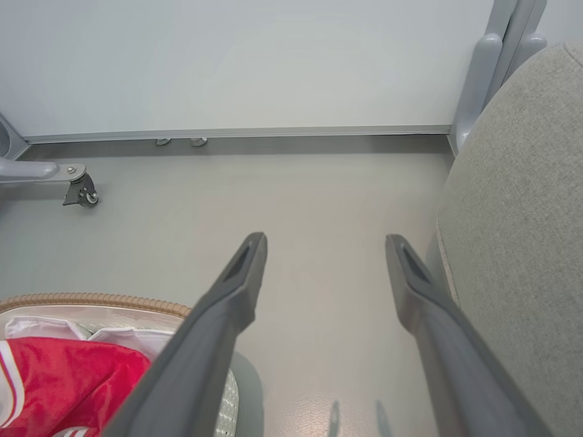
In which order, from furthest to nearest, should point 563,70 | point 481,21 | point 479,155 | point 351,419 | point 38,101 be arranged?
point 38,101 → point 481,21 → point 351,419 → point 479,155 → point 563,70

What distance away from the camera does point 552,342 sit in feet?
0.493

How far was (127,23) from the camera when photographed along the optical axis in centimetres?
52.6

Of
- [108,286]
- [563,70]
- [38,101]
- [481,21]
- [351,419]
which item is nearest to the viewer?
[563,70]

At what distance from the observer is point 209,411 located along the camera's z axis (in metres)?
0.063

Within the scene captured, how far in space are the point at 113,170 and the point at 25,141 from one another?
0.767 ft

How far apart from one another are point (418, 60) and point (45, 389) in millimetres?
670

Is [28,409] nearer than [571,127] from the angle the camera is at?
No

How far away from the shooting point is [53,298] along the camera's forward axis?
32.6cm

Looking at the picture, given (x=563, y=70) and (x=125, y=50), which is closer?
(x=563, y=70)

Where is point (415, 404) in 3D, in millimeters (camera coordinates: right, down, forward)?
(152, 230, 336)

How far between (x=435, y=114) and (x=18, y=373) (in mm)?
710

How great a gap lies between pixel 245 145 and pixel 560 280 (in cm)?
69.6

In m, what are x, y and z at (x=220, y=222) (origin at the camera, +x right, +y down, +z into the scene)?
(-0.136, 0.008, 0.592)

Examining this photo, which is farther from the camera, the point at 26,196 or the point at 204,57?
the point at 26,196

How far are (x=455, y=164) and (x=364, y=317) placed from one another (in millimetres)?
241

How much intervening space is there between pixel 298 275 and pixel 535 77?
38.2cm

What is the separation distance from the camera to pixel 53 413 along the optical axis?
28.4 cm

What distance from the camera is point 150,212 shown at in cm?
63.4

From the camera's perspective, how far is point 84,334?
1.125 feet

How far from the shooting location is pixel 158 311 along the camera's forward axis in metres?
0.304

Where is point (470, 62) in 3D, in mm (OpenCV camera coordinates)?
(300, -262, 486)

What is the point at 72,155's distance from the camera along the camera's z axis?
827 mm
